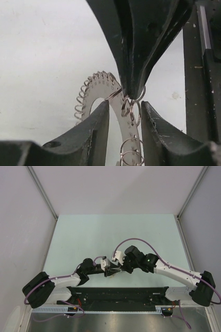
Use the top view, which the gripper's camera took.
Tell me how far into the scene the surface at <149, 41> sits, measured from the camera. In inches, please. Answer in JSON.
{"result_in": 4.1}

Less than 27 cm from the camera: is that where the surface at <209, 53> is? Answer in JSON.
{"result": false}

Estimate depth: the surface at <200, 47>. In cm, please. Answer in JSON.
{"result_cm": 39.5}

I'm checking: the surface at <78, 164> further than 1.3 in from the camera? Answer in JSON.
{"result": true}

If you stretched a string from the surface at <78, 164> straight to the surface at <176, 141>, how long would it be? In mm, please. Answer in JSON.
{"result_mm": 40}

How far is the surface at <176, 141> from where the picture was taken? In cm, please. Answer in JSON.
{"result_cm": 7.7}

